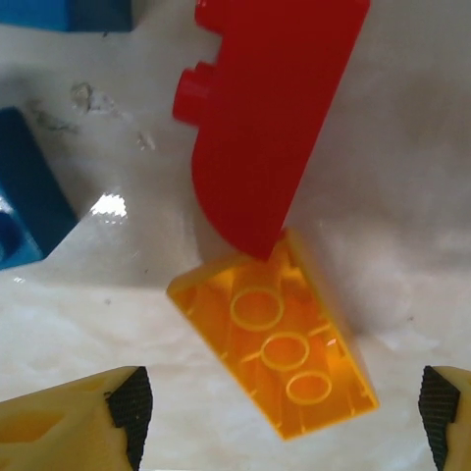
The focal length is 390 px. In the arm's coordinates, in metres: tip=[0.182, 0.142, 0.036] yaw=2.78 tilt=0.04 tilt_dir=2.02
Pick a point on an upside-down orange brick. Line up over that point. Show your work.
Upside-down orange brick: at (285, 354)
Spot straight below the gripper: (285, 351)
Error right in the image ≈ 0.000 m
Error up in the image ≈ -0.002 m
Image right, in the arm's axes = (cos(yaw), sin(yaw)) = (cos(2.78), sin(2.78)) = (-0.935, 0.354)
Image up, in the arm's axes = (-sin(yaw), cos(yaw)) = (-0.354, -0.935)
Move = error right · image right + error up · image up = 0.000 · (-0.935, 0.354) + (-0.002) · (-0.354, -0.935) = (0.001, 0.002) m
Goal = tip + move = (0.182, 0.142) + (0.001, 0.002) = (0.183, 0.144) m
Distance to move = √(0.001² + 0.002²) = 0.002 m
Lined up before the move (within 0.02 m)? 0.002 < 0.02, so yes
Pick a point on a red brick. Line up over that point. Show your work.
Red brick: at (266, 109)
Spot straight below the gripper: (285, 351)
Error right in the image ≈ -0.004 m
Error up in the image ≈ 0.065 m
Image right, in the arm's axes = (cos(yaw), sin(yaw)) = (cos(2.78), sin(2.78)) = (-0.935, 0.354)
Image up, in the arm's axes = (-sin(yaw), cos(yaw)) = (-0.354, -0.935)
Move = error right · image right + error up · image up = -0.004 · (-0.935, 0.354) + 0.065 · (-0.354, -0.935) = (-0.019, -0.062) m
Goal = tip + move = (0.182, 0.142) + (-0.019, -0.062) = (0.163, 0.080) m
Distance to move = √((-0.019)² + (-0.062)²) = 0.065 m
Lined up before the move (within 0.02 m)? 0.065 ≥ 0.02, so no
